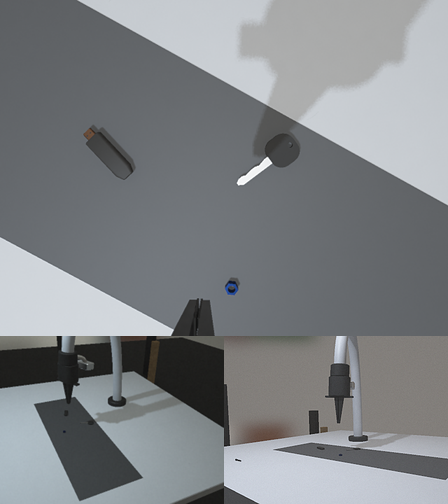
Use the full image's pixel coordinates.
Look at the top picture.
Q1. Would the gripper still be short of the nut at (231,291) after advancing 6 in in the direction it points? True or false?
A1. false

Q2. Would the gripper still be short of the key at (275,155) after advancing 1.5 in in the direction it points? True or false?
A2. true

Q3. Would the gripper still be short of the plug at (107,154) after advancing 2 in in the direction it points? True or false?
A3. true

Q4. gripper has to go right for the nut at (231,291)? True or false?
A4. true

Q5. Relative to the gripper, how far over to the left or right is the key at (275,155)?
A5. right: 5.1 cm

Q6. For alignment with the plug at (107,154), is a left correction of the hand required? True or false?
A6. true

